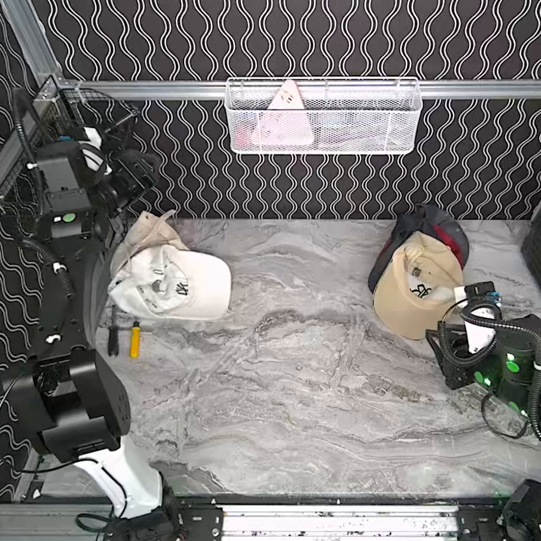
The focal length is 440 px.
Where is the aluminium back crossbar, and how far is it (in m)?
(69, 89), 0.929 m
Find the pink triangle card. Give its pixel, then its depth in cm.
(273, 128), 89.3 cm
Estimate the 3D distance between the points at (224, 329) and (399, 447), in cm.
45.3
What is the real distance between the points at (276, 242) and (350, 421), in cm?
51.9
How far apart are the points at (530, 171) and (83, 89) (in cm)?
108.0
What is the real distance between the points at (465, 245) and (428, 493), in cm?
60.0
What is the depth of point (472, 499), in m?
0.81
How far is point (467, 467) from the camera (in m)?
0.83
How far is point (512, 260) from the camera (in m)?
1.16
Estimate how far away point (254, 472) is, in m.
0.83
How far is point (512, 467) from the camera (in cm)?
83.0
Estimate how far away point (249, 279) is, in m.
1.11
